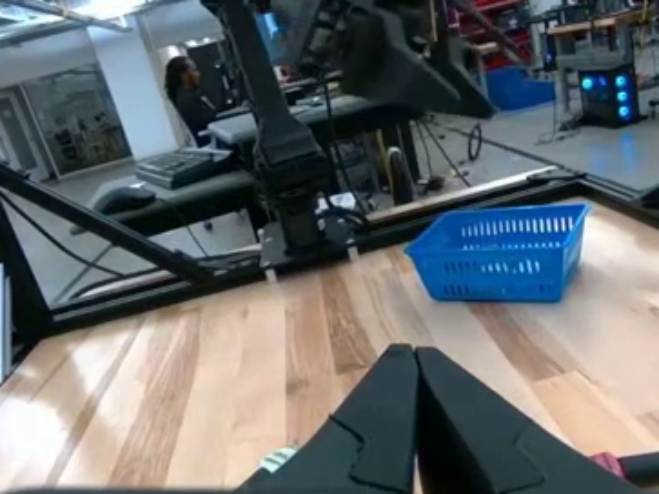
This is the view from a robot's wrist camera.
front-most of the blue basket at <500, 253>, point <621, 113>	the blue basket at <500, 253>
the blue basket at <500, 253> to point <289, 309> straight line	24.3 cm
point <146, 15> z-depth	475.5 cm
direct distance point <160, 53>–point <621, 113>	373.5 cm
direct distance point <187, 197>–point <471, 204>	56.3 cm
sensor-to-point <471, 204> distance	80.9 cm
